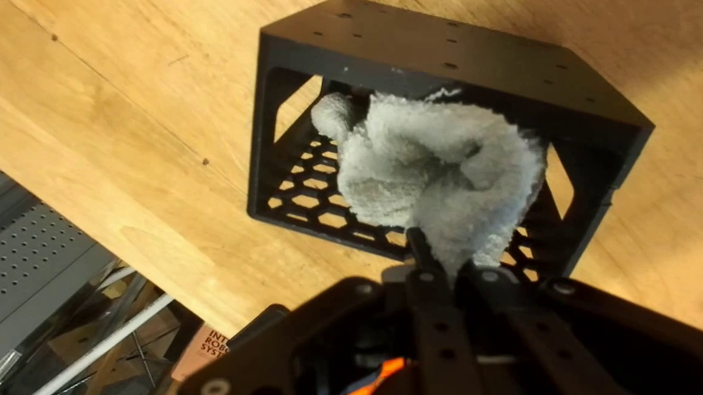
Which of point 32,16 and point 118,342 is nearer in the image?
point 32,16

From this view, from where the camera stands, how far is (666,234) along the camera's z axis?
296 mm

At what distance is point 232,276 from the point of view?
394mm

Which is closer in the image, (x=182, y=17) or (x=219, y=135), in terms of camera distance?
(x=182, y=17)

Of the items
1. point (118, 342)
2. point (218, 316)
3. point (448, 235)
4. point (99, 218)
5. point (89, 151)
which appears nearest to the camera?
point (448, 235)

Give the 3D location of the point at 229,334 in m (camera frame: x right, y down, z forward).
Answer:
(-0.117, 0.132, 0.431)

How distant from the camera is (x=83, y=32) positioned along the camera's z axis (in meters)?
0.31

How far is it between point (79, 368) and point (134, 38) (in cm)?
122.1

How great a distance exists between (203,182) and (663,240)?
33.1cm

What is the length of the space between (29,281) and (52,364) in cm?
134.7

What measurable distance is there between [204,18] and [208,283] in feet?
0.75

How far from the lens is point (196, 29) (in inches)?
11.57

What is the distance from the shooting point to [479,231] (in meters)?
0.14

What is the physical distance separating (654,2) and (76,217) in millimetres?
452

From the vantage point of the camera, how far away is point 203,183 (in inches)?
13.88

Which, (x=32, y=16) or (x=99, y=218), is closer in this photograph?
(x=32, y=16)

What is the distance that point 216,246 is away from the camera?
381 millimetres

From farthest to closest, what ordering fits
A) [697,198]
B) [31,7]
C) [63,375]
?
1. [63,375]
2. [31,7]
3. [697,198]

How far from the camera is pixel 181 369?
3.356 ft

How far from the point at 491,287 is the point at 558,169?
19.9 centimetres

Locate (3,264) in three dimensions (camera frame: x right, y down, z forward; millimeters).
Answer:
(-677, 131, 875)

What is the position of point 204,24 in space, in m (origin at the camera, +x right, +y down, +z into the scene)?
(-0.096, -0.113, 0.291)

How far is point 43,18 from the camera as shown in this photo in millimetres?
312
